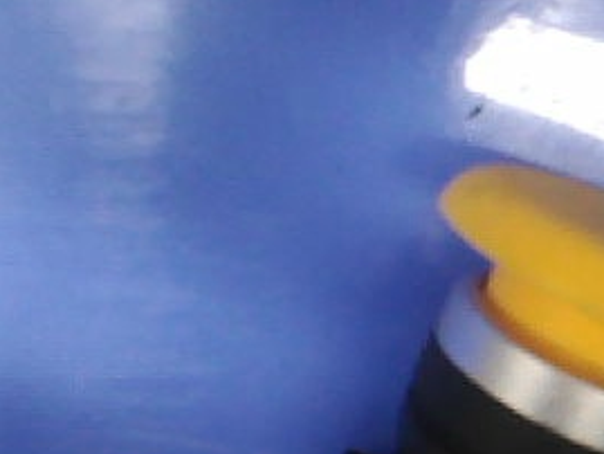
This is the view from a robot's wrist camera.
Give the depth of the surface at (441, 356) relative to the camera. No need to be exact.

The depth is 11 cm.

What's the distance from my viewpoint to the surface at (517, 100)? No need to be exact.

Close to 12 cm.

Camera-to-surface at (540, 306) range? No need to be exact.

About 10 cm from the camera.

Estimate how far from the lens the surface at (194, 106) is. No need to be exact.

It's roughly 13 cm from the lens.

